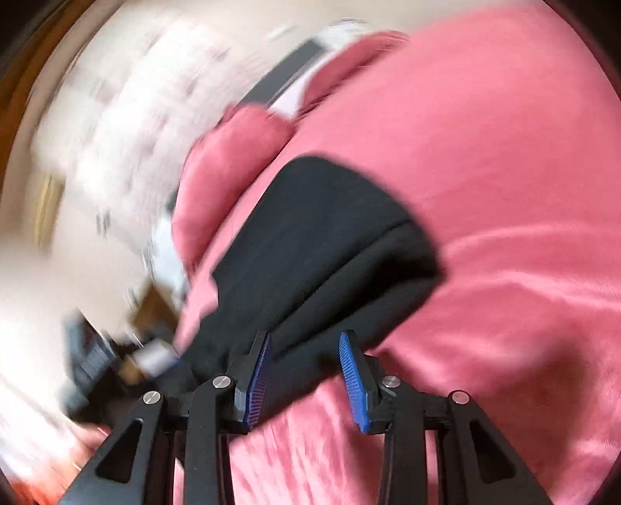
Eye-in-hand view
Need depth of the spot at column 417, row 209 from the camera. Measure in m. ~0.177 meters
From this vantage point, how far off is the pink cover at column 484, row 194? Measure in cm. ~12.9 centimeters
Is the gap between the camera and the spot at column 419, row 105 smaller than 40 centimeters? Yes
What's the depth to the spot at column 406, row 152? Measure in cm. ~22.7 centimeters
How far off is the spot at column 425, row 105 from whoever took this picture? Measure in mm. ~245 millimeters
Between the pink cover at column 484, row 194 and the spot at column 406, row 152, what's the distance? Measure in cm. ~12.4 centimeters
